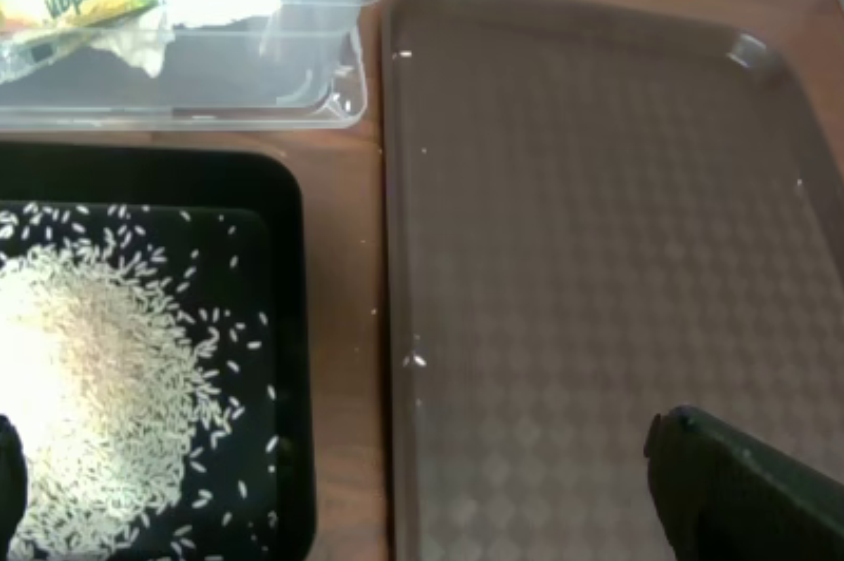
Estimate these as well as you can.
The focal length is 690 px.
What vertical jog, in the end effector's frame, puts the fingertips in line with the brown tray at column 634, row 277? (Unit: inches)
down: 5.2 inches
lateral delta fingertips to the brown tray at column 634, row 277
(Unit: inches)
right: 6.7 inches
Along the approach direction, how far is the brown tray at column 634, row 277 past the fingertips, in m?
0.257 meters
